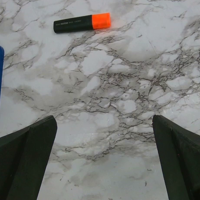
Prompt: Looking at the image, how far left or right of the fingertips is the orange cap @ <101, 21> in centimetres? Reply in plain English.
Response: 1.0 cm to the left or so.

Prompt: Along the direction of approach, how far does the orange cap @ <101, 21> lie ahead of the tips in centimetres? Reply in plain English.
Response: Estimated 21.5 cm.

